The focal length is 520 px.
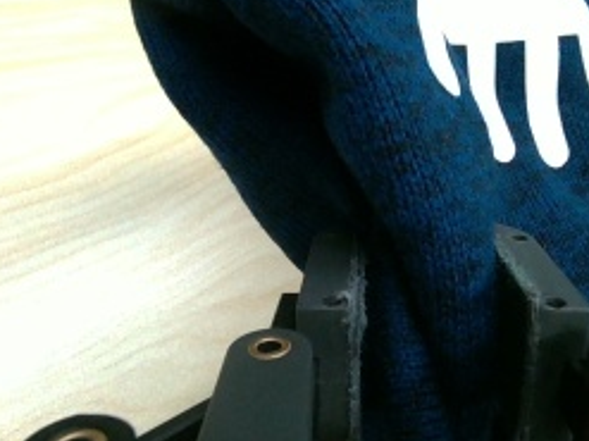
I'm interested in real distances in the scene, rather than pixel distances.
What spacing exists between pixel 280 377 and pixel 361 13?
56 mm

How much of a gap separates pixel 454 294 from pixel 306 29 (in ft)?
0.156

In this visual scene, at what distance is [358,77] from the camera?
79 mm

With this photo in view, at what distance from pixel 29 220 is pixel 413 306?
0.578 ft

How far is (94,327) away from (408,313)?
0.147m

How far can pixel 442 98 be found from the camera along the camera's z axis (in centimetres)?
8.6

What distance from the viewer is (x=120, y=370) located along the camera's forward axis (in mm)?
194

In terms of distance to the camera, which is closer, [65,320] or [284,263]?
[65,320]

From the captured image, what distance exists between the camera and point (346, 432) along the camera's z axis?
0.077m

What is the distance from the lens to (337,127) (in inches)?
3.25

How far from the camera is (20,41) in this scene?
269 millimetres

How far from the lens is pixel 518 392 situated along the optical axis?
7.6 cm

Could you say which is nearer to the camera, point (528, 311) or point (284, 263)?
point (528, 311)

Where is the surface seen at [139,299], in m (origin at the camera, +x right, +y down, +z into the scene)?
(-0.059, 0.031, 0.213)

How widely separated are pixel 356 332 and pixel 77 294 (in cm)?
15.4

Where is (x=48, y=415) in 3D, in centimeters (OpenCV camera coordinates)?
(-7.7, 6.3, 17.7)

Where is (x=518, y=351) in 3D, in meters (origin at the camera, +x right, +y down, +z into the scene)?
(0.034, 0.020, 0.074)

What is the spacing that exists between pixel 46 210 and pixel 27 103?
0.059m

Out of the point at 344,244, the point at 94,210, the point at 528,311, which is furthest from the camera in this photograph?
the point at 94,210

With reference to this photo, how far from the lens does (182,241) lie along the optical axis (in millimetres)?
237

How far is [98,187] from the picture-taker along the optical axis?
23.8cm

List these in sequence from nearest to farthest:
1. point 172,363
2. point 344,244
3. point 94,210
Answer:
point 344,244, point 172,363, point 94,210

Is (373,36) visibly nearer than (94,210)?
Yes
